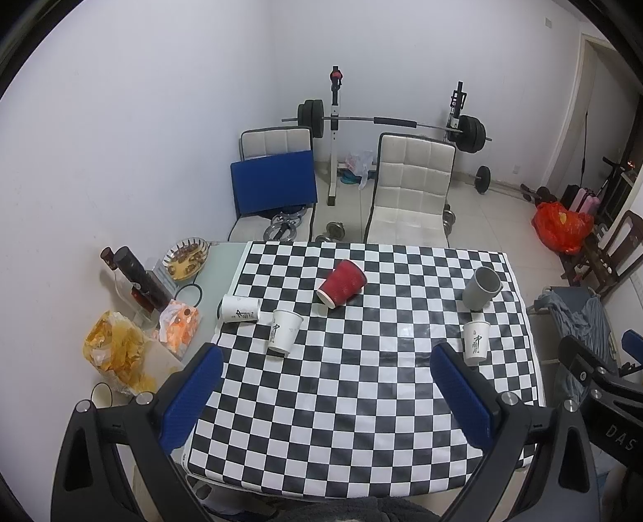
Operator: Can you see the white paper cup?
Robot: Yes
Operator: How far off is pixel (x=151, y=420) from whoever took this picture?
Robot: 5.9cm
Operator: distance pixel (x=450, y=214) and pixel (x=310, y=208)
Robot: 113.9cm
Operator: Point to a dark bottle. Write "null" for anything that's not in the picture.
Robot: (x=137, y=275)
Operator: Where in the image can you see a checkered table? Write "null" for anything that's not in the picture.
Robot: (x=365, y=395)
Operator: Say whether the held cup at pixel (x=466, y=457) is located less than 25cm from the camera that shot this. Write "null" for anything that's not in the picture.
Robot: null
